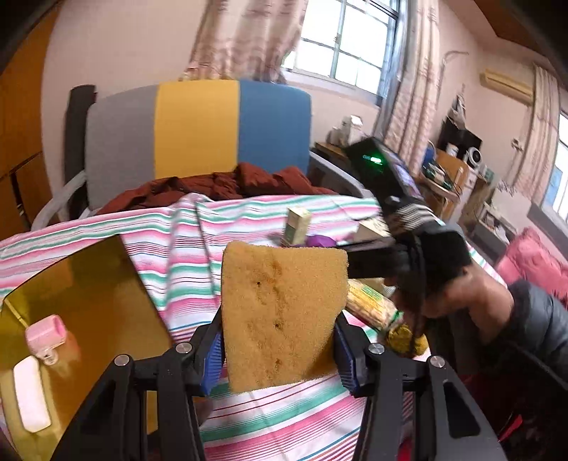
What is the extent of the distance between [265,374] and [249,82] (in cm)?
111.3

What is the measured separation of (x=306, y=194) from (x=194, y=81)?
769 mm

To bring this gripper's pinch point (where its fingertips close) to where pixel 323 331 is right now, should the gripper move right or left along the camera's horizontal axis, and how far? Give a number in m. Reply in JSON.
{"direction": "right", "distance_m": 0.021}

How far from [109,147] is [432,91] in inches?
81.35

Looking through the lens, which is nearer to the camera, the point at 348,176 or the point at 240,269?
the point at 240,269

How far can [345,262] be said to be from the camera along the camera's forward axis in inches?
4.23

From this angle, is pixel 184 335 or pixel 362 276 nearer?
pixel 362 276

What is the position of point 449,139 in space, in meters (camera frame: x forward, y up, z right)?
(1.580, 1.158, 1.816)

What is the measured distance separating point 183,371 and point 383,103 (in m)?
1.858

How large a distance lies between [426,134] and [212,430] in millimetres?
1932

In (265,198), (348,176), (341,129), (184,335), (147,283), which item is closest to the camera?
(184,335)

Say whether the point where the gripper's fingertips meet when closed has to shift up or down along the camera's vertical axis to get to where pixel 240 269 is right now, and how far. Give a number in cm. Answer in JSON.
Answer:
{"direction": "up", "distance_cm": 2.5}

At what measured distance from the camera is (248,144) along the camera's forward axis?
0.907 metres

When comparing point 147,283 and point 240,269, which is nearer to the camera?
point 240,269

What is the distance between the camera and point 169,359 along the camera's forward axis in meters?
0.064

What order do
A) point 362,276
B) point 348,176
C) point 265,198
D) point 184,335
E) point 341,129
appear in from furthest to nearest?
point 341,129 > point 348,176 > point 265,198 > point 184,335 > point 362,276

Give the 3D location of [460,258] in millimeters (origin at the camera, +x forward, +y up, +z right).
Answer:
(102, -7, 114)

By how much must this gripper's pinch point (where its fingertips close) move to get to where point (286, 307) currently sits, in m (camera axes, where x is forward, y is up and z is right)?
(-0.034, 0.008, 0.004)

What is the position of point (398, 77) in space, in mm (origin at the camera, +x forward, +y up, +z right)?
(1073, 1273, 897)

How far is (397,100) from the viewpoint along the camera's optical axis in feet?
3.792

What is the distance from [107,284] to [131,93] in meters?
0.927

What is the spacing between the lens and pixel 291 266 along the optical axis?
102 mm

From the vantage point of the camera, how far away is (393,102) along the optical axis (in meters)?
1.203

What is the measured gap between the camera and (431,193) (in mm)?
1607

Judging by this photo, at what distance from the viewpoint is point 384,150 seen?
13.8 cm

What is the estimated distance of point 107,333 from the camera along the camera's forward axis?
0.193 meters

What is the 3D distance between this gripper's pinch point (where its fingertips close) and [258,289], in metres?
0.038
